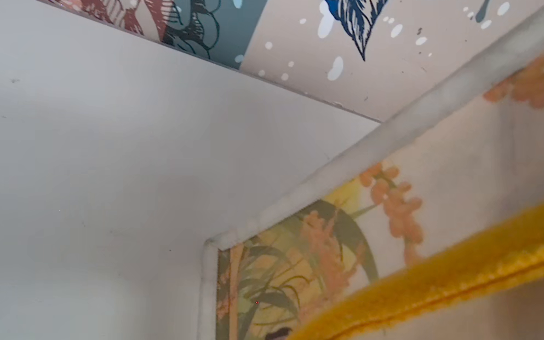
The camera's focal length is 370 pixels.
At what distance from the camera does the spot at 112,332 appear? In inches, please. Answer in a sentence.
The spot at 112,332 lies at roughly 8.8 inches from the camera.

Depth estimate for the spot at 132,56, please. In inches, please. Answer in a sentence.
The distance from the camera to the spot at 132,56 is 13.4 inches.

Out of the spot at 128,15 and the spot at 5,104, which one is the farther away? Answer in a sentence.
Depth comparison of the spot at 128,15 and the spot at 5,104: the farther is the spot at 128,15.

camera distance: the spot at 198,16 less than the spot at 506,15?
yes

camera to the spot at 336,51 distance pls
In inches, please. Answer in a sentence.
Measured from the camera, the spot at 336,51 is 17.8 inches away.

how far is it the spot at 112,332 to the spot at 5,104
In inches, please. Answer in a sentence.
Measured point to point, the spot at 112,332 and the spot at 5,104 are 6.6 inches apart.

